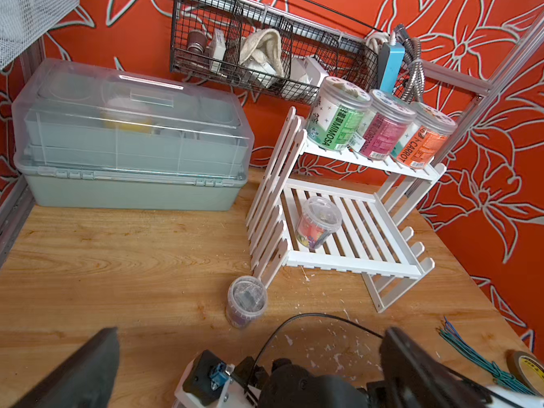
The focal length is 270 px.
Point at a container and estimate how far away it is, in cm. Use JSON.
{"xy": [125, 140], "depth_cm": 48.1}
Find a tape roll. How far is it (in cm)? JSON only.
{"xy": [523, 364], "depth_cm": 58.9}
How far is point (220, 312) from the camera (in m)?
0.493
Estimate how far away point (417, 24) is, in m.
0.694
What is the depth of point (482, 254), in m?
0.826
